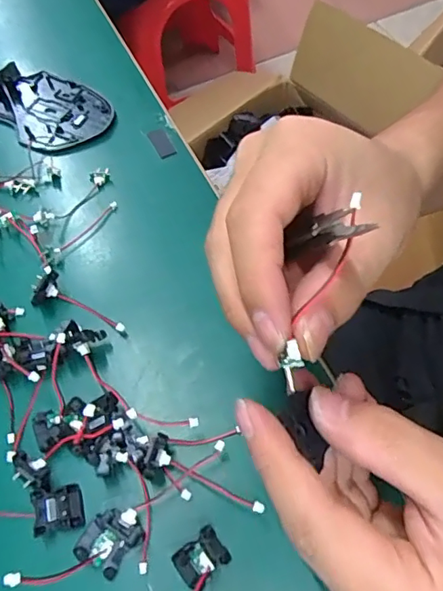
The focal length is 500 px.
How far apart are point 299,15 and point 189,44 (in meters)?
0.472

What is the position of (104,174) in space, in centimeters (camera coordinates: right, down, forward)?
(-8.7, -9.1, 36.8)

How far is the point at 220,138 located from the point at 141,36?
299 millimetres

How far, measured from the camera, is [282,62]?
1.521m

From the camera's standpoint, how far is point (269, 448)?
0.166 m

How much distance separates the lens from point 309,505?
0.512ft

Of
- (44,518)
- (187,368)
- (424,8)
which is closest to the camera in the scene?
(44,518)

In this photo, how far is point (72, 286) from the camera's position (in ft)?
1.079

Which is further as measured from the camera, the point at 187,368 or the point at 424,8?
the point at 424,8

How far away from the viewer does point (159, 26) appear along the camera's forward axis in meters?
1.086

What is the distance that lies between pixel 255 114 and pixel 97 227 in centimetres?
82.2

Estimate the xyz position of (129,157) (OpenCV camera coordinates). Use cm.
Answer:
(-7.2, -10.8, 38.1)

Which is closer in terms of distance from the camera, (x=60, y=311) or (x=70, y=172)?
(x=60, y=311)

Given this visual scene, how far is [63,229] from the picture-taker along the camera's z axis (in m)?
0.351

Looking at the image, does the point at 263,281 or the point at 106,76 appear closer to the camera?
the point at 263,281

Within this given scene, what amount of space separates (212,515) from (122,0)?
97.9 cm

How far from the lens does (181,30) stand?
4.749 feet

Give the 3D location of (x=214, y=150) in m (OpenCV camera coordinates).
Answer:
(-0.016, -0.312, 1.051)

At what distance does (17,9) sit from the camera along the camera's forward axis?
0.471m

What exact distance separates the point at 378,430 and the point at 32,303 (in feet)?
0.765

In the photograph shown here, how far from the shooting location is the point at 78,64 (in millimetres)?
435

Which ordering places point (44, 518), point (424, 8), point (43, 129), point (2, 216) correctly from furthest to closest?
point (424, 8) > point (43, 129) > point (2, 216) > point (44, 518)

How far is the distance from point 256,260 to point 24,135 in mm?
304
